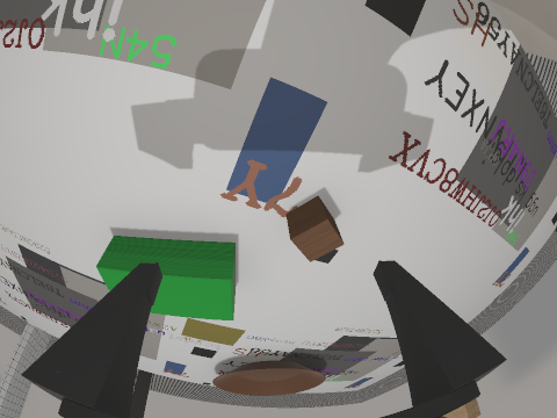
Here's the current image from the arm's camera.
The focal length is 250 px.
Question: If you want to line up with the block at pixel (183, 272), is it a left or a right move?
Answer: Left.

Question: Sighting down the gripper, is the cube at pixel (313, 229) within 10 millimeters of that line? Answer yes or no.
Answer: No.

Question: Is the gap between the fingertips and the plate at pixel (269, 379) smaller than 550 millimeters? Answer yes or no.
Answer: Yes.

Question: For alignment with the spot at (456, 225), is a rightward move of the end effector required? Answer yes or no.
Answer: Yes.

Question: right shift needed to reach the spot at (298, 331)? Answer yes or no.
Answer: Yes.

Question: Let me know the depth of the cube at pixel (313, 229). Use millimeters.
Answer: 135 millimeters.

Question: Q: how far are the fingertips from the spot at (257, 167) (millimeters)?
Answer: 67 millimeters.

